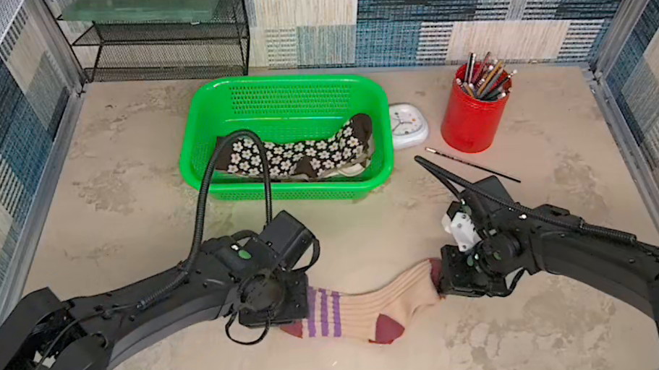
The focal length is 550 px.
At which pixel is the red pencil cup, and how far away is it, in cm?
(476, 101), 98.3 cm
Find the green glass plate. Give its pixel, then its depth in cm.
(186, 3), 108.8 cm
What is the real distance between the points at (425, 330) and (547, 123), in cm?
52.4
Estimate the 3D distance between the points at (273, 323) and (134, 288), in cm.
28.6
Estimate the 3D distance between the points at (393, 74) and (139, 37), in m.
0.559
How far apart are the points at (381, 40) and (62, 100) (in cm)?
72.3
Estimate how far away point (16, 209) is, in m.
1.029
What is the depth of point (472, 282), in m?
0.803
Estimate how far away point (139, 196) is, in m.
1.032
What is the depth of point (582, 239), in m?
0.597
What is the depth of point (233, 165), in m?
1.027
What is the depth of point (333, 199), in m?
1.050
